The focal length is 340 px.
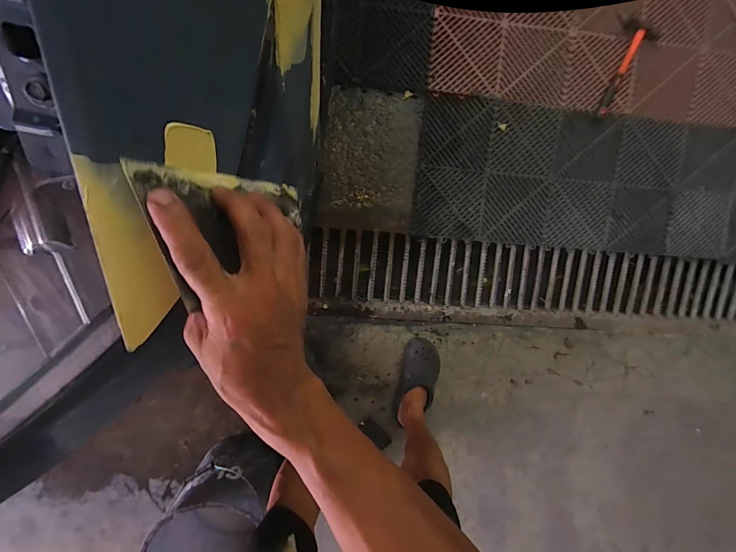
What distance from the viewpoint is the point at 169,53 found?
0.200m

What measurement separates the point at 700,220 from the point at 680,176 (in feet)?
0.499

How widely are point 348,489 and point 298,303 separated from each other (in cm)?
13.6

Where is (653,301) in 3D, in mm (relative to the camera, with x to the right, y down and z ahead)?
(968, 86, 1155)

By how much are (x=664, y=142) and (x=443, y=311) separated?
0.882m

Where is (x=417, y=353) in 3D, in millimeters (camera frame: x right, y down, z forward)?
(146, 227, 1004)

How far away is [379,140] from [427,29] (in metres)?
0.323

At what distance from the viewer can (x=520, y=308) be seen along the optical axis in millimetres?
1089

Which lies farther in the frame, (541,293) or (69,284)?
(541,293)

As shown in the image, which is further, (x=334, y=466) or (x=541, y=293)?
(x=541, y=293)

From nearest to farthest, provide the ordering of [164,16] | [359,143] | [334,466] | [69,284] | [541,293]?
[164,16] < [334,466] < [69,284] < [359,143] < [541,293]

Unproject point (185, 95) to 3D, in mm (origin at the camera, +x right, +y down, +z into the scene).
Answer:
(-116, -115, 217)

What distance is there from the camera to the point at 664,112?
1053 mm

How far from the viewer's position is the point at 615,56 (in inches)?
39.95

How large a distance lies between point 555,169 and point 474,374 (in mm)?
674

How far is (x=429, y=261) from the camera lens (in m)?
1.040

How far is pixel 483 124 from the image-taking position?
0.989m

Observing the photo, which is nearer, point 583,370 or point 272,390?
point 272,390

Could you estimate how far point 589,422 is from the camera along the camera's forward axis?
1.088 meters

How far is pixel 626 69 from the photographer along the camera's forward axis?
39.85 inches

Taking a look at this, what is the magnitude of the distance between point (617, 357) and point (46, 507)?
1842 mm

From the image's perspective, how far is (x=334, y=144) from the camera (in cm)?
96.7

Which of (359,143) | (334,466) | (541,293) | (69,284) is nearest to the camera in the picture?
(334,466)
